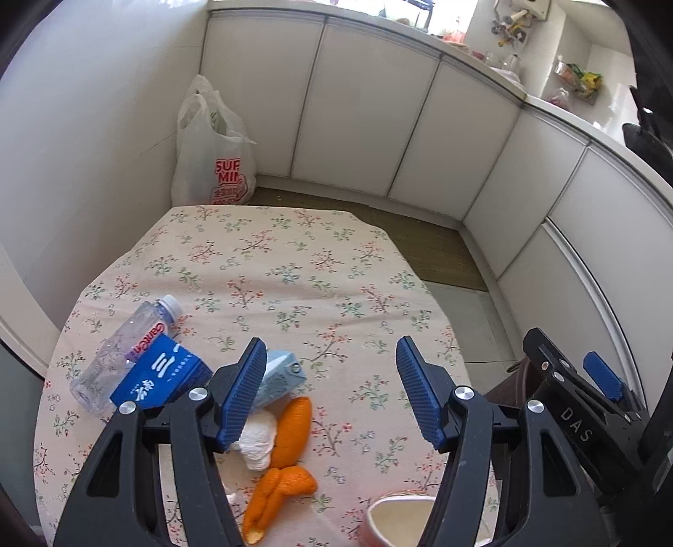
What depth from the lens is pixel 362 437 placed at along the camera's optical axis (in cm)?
25.2

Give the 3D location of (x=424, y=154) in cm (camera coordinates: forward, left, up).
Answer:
(87.5, -35.9, 47.9)

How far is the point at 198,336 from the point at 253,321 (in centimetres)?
7.5

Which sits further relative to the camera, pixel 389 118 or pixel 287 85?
pixel 389 118

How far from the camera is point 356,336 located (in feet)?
1.135

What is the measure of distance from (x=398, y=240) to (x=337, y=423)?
0.834 m

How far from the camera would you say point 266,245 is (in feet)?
1.390

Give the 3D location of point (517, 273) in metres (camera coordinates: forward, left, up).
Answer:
(0.739, -0.651, 0.018)

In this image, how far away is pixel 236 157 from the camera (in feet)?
2.327

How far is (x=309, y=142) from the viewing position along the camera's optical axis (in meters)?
0.848

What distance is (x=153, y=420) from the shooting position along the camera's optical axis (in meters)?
0.060

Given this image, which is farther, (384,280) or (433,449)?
(384,280)

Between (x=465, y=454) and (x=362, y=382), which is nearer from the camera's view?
(x=465, y=454)

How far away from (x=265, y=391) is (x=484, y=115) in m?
1.098

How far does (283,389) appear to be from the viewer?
0.765 feet

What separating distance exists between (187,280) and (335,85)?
2.506 feet

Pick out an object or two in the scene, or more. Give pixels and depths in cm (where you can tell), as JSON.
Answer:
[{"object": "floral-cloth table", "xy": [294, 269], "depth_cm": 40.2}, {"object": "light blue carton", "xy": [276, 378], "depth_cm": 23.1}, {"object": "paper cup", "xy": [400, 518]}, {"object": "white plastic shopping bag", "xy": [214, 155], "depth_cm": 66.4}, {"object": "clear plastic bottle", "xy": [122, 349]}]

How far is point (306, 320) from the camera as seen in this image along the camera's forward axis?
0.344 meters
